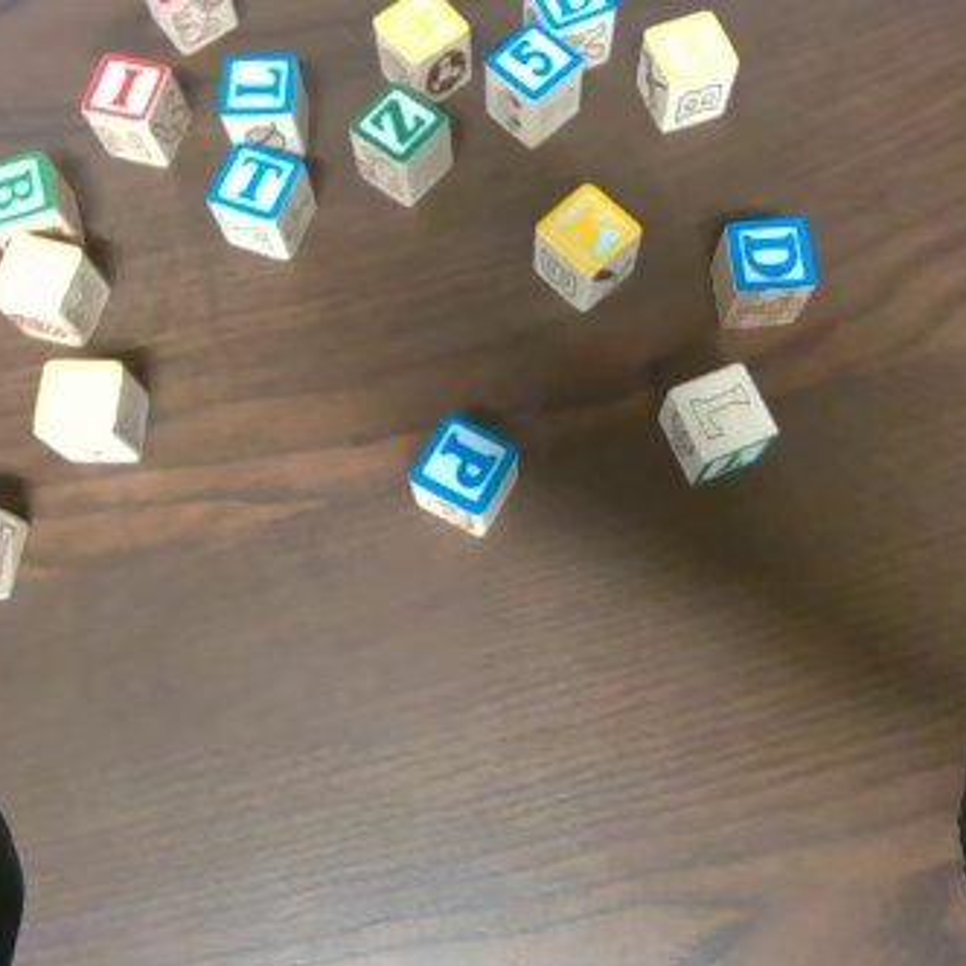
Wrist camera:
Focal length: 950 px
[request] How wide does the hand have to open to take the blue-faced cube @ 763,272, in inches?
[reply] 1.5 in
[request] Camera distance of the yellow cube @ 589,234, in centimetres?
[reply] 36.1 cm
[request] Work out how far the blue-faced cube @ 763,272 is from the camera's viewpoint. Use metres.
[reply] 0.354 m
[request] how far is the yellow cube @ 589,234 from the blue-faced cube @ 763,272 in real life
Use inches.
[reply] 2.6 in
